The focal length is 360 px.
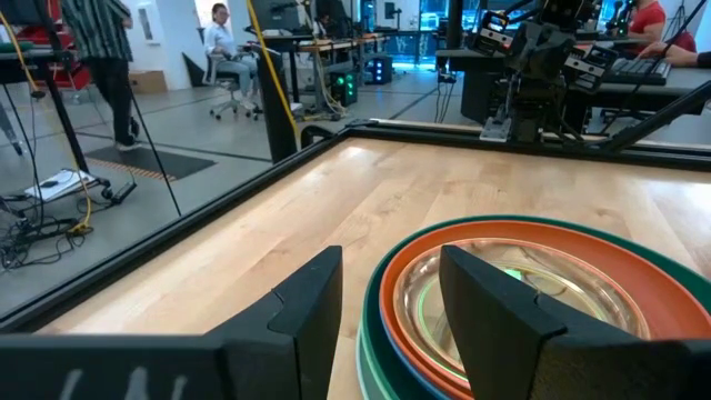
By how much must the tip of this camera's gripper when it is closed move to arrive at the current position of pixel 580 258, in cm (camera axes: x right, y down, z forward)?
(16.6, 2.4, 17.4)

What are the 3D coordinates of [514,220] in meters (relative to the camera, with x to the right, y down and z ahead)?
(0.143, 0.016, 0.329)

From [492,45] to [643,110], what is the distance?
2.138 ft

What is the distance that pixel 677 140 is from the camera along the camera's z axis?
2.395ft

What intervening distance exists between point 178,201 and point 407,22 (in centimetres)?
444.1

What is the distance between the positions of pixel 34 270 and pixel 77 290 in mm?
2356

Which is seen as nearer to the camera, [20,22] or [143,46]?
[20,22]

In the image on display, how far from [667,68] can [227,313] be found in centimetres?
124.3

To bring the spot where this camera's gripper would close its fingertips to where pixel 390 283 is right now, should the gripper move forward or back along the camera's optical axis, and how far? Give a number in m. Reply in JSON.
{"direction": "forward", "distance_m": 0.162}

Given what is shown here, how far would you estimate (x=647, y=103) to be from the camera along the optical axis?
2.931ft

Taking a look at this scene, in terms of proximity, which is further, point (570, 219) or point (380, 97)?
point (380, 97)

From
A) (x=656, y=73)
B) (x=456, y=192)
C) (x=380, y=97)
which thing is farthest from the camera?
(x=380, y=97)

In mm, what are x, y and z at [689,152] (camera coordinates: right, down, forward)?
(568, -87, 612)

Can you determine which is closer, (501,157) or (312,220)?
(312,220)

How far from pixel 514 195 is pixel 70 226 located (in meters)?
2.946

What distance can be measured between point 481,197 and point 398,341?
13.72 inches

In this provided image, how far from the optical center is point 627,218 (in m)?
0.446

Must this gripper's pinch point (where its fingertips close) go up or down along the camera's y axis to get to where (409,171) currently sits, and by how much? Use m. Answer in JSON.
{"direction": "up", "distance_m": 0.074}

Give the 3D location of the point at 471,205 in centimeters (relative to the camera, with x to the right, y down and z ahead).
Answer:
(15.5, 0.2, 49.5)

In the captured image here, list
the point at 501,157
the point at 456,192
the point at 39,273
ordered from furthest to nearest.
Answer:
the point at 39,273
the point at 501,157
the point at 456,192

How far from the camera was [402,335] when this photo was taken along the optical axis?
0.737ft

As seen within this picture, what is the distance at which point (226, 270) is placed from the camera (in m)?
0.382

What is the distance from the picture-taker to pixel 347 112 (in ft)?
15.094

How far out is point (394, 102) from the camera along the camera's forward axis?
491.8cm

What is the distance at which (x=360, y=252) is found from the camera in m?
0.403

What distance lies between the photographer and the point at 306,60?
4932mm

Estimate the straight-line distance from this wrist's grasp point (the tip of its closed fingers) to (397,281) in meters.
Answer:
0.173
